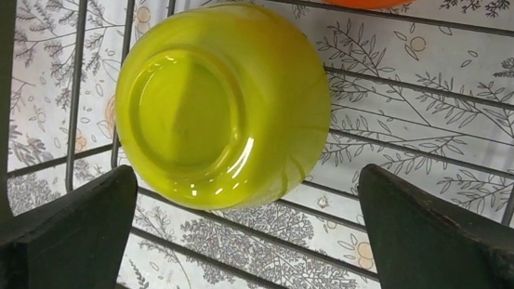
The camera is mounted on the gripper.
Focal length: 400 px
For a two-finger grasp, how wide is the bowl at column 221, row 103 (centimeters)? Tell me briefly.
The real-world width of the bowl at column 221, row 103 is close to 10.3 centimeters.

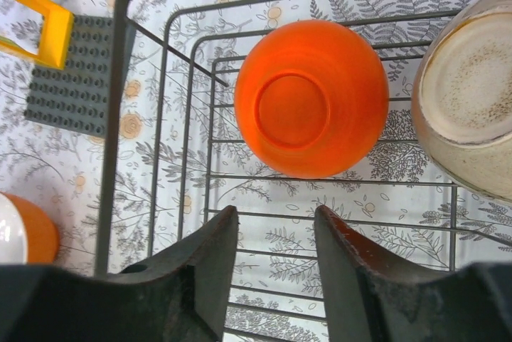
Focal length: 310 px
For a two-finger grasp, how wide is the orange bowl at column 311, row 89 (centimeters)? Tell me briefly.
The real-world width of the orange bowl at column 311, row 89 is close to 10.0 centimeters.

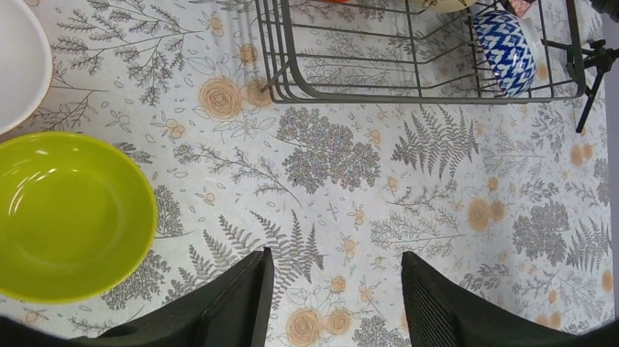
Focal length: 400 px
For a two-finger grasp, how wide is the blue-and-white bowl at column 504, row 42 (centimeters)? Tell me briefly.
The real-world width of the blue-and-white bowl at column 504, row 42 is close to 4.9 centimeters.

